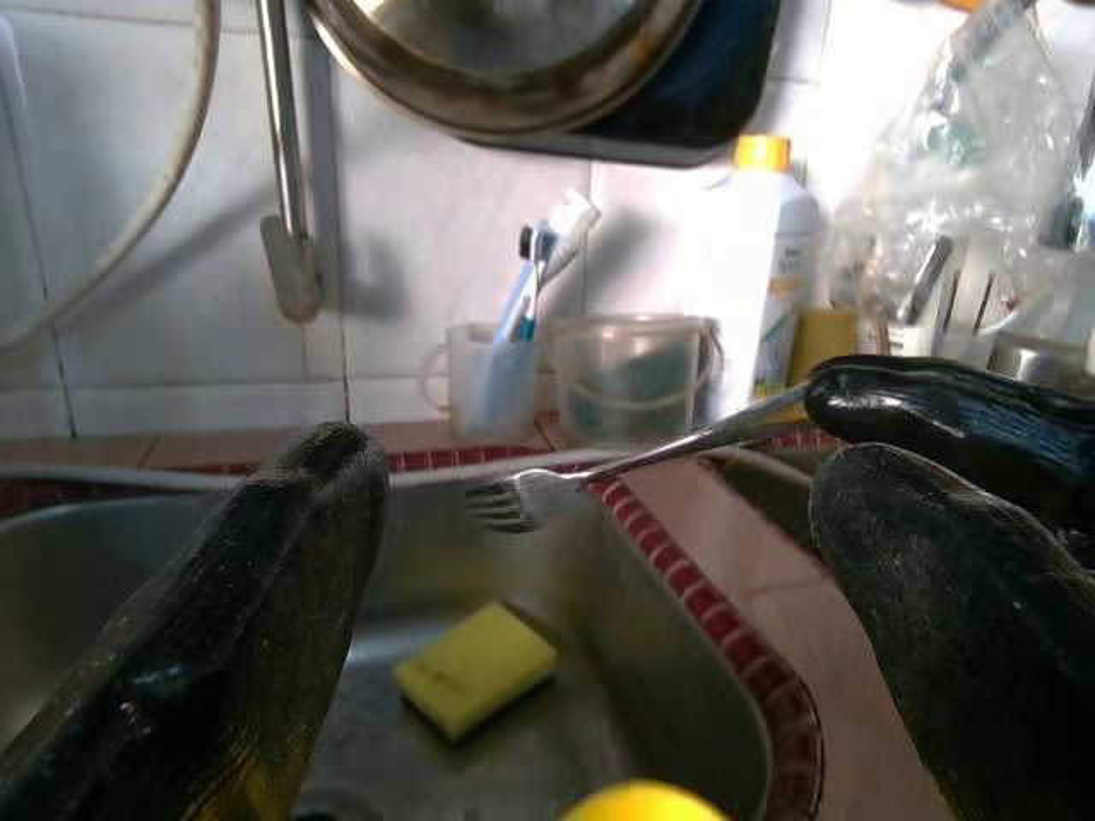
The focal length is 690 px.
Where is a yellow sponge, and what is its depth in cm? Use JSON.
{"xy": [491, 657], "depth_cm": 48.6}
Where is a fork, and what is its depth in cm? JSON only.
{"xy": [491, 500], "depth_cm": 49.6}
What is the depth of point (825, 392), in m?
0.18
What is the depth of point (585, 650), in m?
0.48
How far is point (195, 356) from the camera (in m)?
0.50
